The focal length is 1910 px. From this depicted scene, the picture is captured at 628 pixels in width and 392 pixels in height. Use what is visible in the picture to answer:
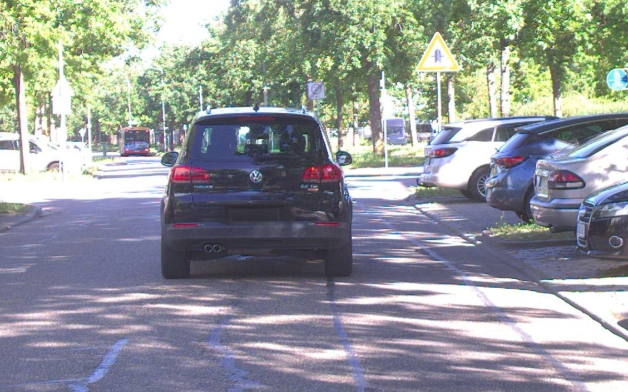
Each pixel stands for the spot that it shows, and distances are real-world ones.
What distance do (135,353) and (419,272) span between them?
22.2ft

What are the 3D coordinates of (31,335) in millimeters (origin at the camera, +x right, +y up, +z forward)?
(-2075, -1020, 14076)

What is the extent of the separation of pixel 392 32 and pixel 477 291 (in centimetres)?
4495

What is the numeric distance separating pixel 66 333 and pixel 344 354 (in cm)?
273

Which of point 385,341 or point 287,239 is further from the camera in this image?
point 287,239

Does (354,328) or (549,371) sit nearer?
(549,371)

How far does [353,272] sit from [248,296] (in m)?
1.56

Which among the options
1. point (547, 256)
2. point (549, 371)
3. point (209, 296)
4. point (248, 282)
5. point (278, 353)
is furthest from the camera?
point (547, 256)

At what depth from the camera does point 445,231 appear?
85.2 ft

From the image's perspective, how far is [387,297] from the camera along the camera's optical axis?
648 inches

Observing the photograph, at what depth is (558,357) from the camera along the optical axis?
40.2 feet

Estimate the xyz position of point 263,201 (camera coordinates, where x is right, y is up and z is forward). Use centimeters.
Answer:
(-45, -5, 1717)

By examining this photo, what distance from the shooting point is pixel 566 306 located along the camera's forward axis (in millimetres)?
15736

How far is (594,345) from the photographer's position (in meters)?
13.0

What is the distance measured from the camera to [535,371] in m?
11.7

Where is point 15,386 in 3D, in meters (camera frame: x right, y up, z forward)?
(-1.77, -1.13, 11.38)

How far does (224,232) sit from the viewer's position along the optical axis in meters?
17.4

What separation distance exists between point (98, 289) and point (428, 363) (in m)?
6.44

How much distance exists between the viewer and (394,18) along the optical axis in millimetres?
61525

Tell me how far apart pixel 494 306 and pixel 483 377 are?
4385 millimetres

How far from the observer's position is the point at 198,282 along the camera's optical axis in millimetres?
17894

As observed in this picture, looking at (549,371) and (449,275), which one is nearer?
(549,371)

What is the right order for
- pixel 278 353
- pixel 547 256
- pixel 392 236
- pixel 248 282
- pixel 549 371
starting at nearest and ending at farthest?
pixel 549 371
pixel 278 353
pixel 248 282
pixel 547 256
pixel 392 236
